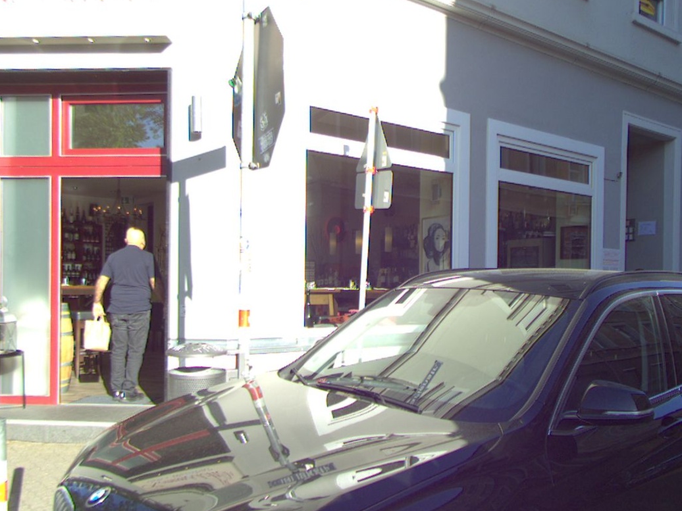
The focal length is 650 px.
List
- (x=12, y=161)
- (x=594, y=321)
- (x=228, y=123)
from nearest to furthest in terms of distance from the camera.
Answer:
(x=594, y=321) < (x=228, y=123) < (x=12, y=161)

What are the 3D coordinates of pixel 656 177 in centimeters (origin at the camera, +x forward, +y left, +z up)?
(1116, -542, 128)

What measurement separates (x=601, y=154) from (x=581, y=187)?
694 millimetres

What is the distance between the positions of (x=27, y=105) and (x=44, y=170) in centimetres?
68

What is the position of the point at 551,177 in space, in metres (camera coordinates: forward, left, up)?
(8.82, -2.86, 1.01)

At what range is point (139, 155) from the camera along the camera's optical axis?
20.8 feet

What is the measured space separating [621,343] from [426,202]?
515 cm

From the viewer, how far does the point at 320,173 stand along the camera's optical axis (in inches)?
464

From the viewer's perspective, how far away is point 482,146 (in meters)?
7.98

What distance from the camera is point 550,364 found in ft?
14.4

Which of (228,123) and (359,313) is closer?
(359,313)

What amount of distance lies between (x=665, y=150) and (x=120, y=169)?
30.0ft

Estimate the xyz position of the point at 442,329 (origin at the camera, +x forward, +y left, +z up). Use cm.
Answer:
(398, -63, -44)

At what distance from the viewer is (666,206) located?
438 inches

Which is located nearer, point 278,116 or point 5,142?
point 278,116

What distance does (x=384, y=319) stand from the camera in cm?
347

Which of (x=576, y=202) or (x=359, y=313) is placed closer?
(x=359, y=313)

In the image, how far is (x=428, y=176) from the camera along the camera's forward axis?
8211 millimetres

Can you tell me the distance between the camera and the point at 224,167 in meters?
5.94

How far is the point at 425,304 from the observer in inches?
138

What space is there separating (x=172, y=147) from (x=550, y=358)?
3.71 m

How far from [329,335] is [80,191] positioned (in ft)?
41.3

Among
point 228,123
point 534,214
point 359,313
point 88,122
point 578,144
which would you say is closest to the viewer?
point 359,313
